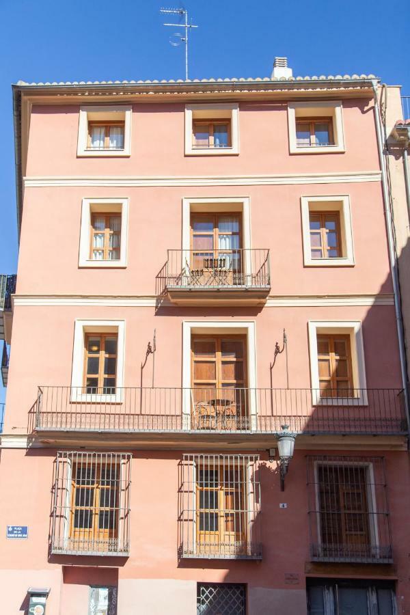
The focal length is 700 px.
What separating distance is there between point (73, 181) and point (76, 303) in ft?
11.0

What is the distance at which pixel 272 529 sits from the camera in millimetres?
15211

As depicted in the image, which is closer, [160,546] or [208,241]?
[160,546]

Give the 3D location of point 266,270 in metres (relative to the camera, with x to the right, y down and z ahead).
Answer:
(1.48, -0.90, 17.06)

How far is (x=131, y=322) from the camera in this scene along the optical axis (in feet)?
55.4

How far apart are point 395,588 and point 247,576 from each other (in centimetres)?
316

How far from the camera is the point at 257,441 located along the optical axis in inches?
615

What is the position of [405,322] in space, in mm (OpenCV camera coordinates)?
(4726, 346, 16609)

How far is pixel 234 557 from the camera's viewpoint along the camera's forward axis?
48.8ft

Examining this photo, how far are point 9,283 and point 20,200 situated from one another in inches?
106

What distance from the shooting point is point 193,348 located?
56.0 feet

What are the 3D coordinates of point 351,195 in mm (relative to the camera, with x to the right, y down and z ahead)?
(3701, -2838, 17797)

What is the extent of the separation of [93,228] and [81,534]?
7.53 meters

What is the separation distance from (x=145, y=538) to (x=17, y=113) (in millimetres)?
11696

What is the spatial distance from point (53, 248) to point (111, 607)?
27.7 feet

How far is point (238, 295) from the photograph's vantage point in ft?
54.5

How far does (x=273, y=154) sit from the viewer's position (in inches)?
720

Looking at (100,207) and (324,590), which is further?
(100,207)

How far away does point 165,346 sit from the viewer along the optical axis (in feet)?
54.7

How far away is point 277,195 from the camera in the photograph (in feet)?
58.6
